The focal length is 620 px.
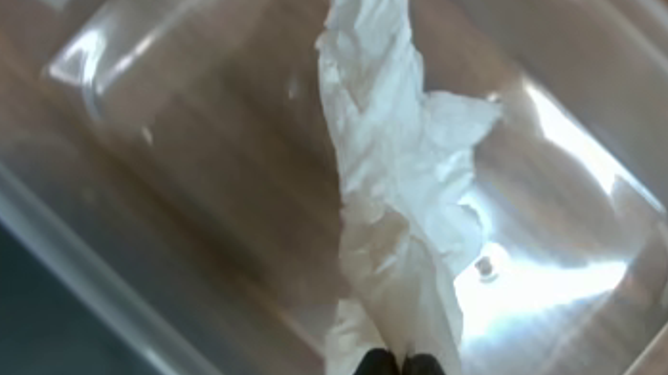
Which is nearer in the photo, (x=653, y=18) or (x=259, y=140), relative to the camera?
(x=653, y=18)

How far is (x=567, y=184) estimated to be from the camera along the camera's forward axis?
283 millimetres

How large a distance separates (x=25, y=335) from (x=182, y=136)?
0.110 metres

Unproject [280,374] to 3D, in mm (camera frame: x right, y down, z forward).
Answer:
(-23, 84, 288)

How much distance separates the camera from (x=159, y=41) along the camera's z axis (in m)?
0.289

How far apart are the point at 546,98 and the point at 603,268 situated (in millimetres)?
85

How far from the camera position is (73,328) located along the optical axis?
289mm

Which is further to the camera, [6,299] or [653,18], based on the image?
[6,299]

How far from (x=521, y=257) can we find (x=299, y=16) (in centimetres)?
15.2

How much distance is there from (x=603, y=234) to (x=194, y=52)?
0.682 feet

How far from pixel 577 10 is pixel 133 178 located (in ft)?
0.660

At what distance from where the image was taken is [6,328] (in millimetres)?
290

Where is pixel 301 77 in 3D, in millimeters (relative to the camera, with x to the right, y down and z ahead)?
(-14, -51, 287)

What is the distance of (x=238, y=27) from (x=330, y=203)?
0.091 metres

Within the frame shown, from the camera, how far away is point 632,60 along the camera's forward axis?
0.214 metres

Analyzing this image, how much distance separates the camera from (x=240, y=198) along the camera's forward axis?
0.945 ft

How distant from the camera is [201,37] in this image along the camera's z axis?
0.947ft

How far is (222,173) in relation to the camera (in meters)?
0.288

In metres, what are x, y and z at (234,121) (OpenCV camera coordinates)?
(-0.044, -0.030, 0.288)

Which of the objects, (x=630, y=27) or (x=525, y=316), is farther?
(x=525, y=316)

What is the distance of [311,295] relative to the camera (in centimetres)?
28.8
